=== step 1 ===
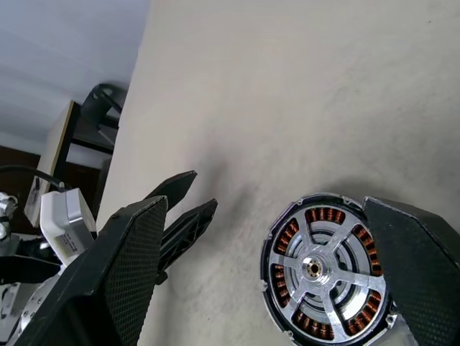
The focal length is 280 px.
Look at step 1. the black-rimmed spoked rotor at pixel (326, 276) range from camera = 5.8 in
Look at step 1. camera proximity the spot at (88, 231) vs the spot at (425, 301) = the spot at (425, 301)
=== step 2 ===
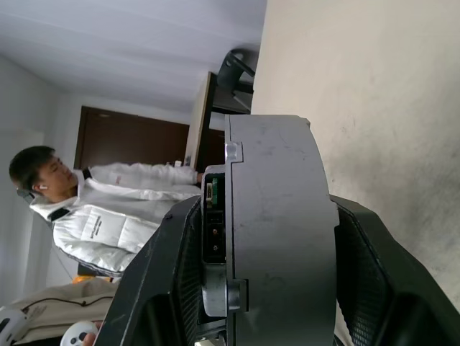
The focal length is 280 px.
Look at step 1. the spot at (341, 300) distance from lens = 5.4 in
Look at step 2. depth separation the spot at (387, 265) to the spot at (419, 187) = 5.4 in
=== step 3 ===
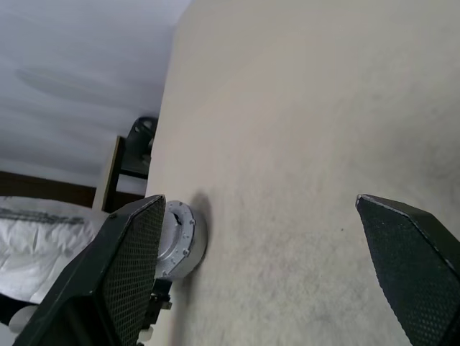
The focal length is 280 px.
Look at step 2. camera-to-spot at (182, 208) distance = 3.3 in
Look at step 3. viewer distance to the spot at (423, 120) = 5.7 in
